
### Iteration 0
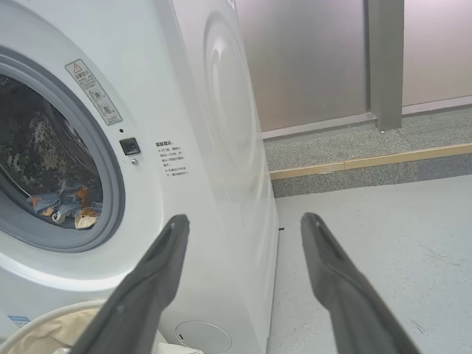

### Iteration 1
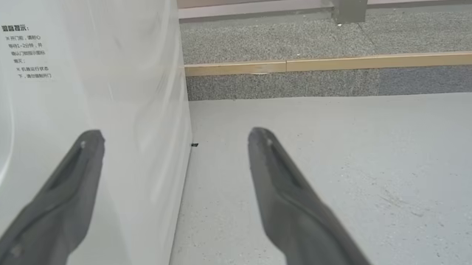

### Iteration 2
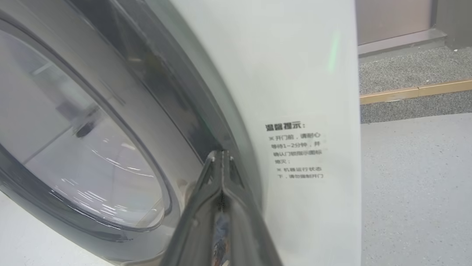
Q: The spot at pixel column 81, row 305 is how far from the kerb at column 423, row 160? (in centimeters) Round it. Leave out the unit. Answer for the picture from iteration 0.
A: 107
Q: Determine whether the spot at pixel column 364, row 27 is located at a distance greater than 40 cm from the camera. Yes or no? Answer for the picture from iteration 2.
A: Yes
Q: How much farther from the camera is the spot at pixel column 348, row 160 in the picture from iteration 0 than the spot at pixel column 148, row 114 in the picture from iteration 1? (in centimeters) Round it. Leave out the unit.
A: 52
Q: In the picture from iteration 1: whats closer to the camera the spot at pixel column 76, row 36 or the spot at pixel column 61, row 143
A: spot at pixel column 76, row 36
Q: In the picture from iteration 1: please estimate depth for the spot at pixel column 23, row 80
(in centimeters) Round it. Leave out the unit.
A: 28
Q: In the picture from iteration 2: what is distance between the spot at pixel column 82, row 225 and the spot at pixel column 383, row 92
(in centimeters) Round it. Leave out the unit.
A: 91
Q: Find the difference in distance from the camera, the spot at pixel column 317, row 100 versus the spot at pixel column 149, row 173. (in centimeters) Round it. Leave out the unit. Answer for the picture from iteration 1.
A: 55
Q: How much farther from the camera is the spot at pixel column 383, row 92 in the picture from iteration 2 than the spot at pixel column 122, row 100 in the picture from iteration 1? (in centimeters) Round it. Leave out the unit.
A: 37
